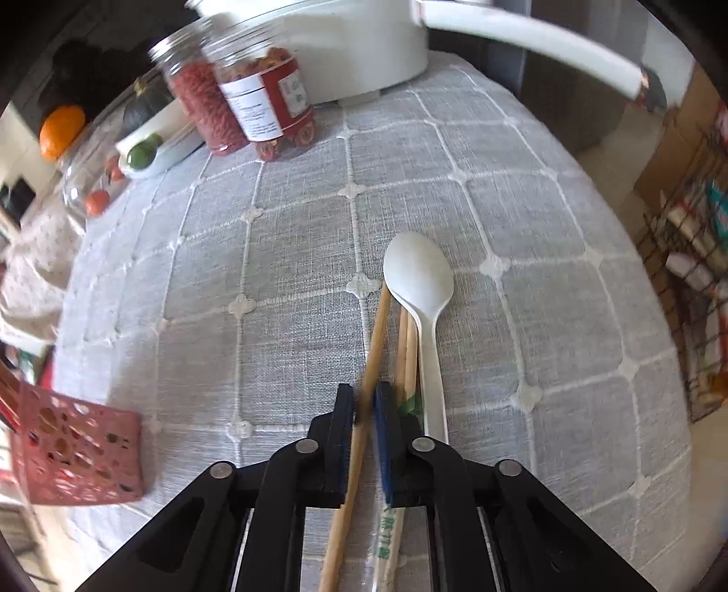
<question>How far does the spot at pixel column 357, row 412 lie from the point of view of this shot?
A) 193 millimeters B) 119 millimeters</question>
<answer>B)</answer>
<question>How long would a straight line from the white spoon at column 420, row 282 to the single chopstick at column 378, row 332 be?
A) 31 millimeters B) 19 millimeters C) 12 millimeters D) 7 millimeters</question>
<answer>A)</answer>
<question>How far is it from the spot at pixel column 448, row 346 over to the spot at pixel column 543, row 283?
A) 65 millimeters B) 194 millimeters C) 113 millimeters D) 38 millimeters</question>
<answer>A)</answer>
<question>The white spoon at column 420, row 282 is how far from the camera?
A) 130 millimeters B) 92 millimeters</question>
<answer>A)</answer>
